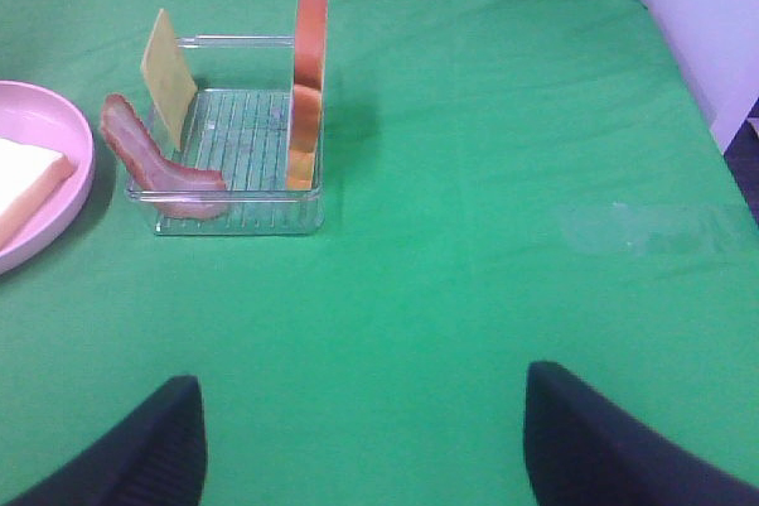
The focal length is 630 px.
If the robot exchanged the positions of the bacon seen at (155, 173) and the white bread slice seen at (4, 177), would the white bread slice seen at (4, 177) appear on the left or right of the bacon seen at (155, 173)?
Right.
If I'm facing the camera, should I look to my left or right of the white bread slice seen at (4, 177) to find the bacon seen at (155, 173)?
Left.
